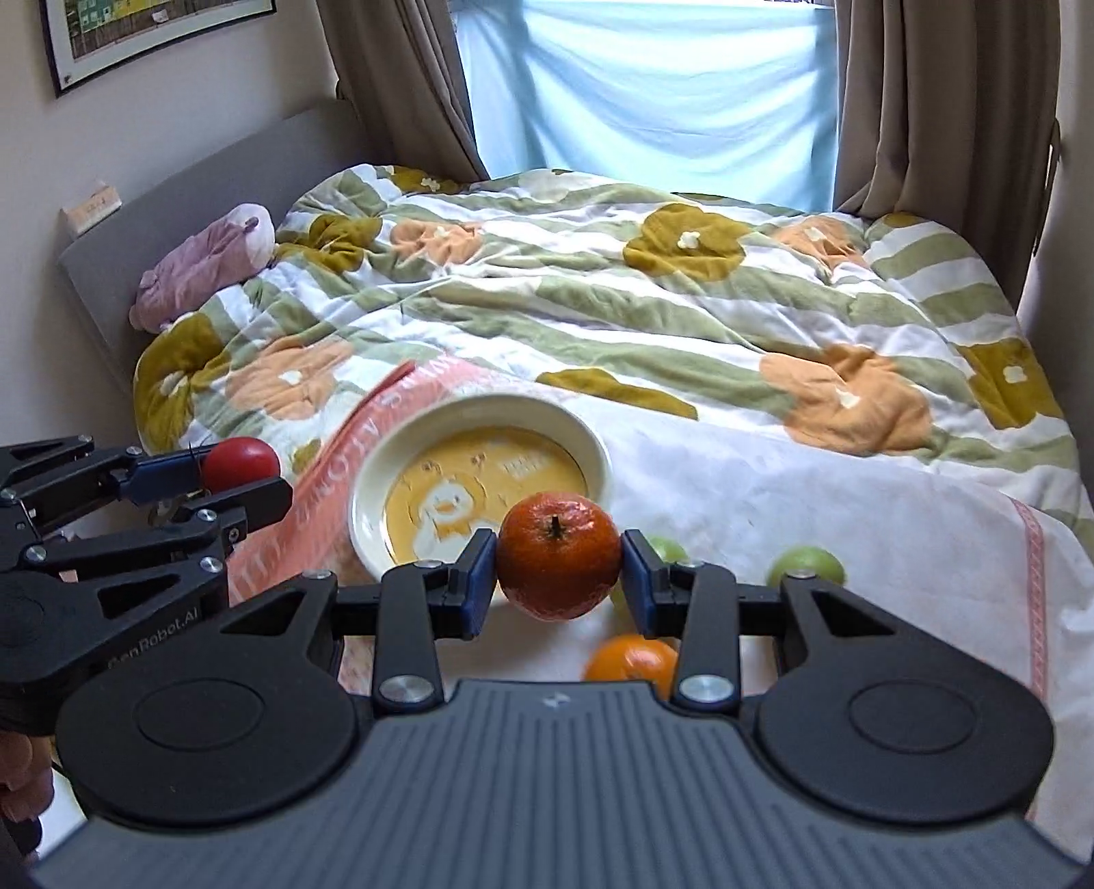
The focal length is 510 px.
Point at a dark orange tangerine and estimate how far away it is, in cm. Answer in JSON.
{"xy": [558, 556], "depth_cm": 12.1}
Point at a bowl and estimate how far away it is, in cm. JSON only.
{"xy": [589, 445], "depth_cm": 38.8}
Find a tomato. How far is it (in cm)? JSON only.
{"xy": [241, 463], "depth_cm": 17.0}
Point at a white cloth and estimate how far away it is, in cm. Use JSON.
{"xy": [889, 548], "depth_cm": 31.4}
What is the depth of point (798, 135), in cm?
116.2
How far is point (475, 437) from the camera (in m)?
0.439
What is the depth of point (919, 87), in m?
0.701
